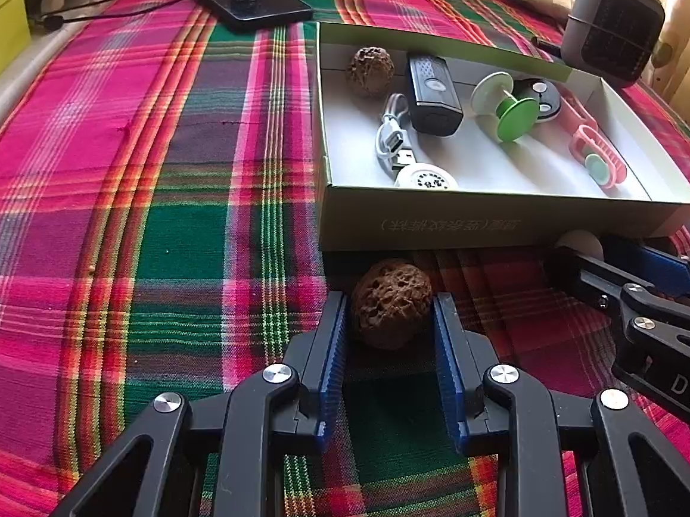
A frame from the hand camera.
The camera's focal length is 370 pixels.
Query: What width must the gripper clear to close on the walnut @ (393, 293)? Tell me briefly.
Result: Something like 26 millimeters.
